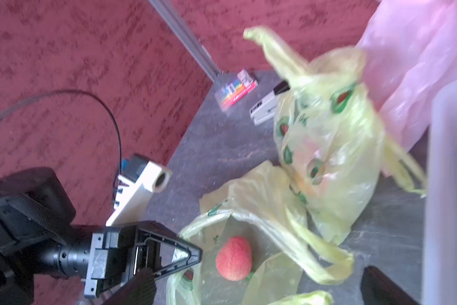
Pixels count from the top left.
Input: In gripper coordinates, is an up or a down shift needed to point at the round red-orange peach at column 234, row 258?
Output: down
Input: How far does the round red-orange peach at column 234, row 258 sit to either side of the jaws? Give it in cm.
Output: 3.8 cm to the left
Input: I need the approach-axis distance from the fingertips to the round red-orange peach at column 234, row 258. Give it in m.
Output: 0.195 m
